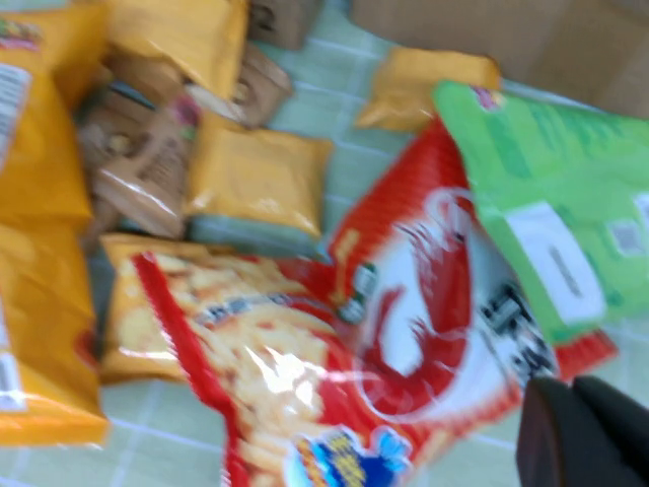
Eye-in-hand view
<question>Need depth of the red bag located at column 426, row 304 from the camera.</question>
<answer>10.8 inches from the camera.</answer>
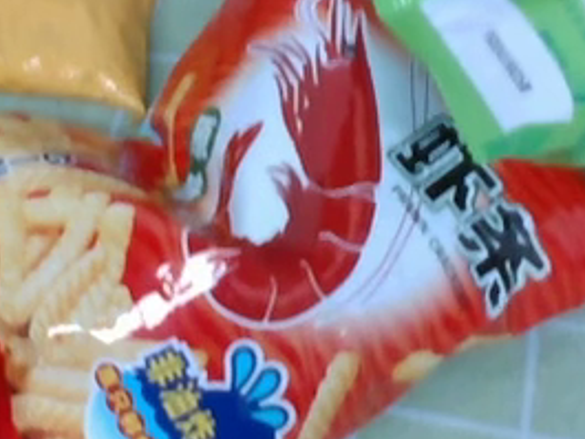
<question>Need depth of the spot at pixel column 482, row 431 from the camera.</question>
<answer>16.3 inches from the camera.</answer>
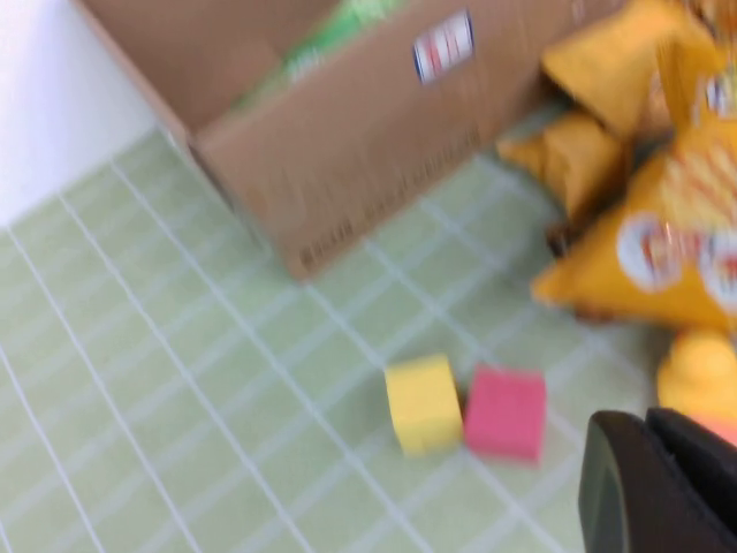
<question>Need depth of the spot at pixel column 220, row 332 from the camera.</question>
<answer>18.1 inches from the camera.</answer>
